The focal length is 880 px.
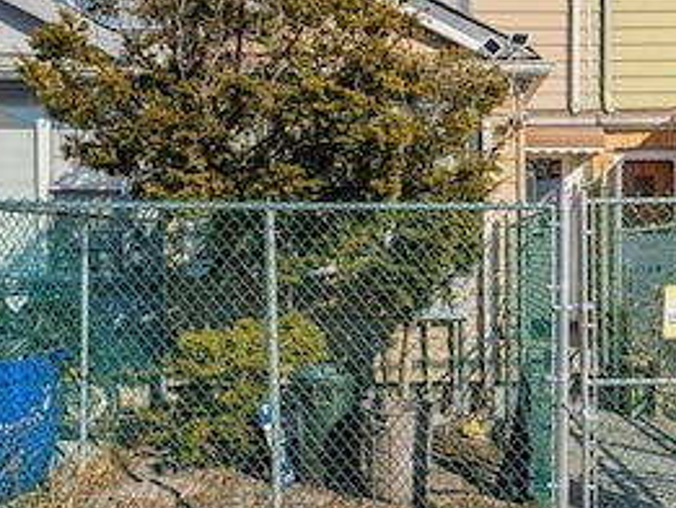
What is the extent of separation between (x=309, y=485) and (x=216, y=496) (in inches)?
23.4

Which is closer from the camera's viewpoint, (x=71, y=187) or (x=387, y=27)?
(x=387, y=27)

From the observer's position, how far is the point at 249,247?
6.20m

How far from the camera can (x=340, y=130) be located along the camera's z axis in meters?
5.99

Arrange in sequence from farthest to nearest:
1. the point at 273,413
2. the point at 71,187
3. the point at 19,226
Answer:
the point at 71,187 → the point at 19,226 → the point at 273,413

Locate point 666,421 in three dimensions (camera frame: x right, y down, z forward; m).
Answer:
(2.95, 1.49, 7.72)

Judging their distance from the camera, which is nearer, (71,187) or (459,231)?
(459,231)

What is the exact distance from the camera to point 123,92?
5991mm

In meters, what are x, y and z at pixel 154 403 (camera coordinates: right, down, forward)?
(-1.22, 0.99, 6.13)

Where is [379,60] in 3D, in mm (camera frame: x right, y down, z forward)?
(295, -1342, 5992)

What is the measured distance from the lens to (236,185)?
618cm

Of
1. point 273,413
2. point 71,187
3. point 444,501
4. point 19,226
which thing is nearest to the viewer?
point 273,413

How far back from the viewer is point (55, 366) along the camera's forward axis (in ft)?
19.9

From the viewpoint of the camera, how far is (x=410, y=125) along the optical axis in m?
5.91

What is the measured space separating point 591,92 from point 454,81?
488 cm

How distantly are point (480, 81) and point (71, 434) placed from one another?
12.5ft

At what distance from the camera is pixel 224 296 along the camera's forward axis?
6366 mm

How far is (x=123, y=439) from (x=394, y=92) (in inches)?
121

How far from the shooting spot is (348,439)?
585cm

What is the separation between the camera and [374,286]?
638 cm

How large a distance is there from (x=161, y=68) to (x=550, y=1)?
6033mm

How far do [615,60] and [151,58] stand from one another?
6.46 meters

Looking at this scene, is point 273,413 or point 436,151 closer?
point 273,413
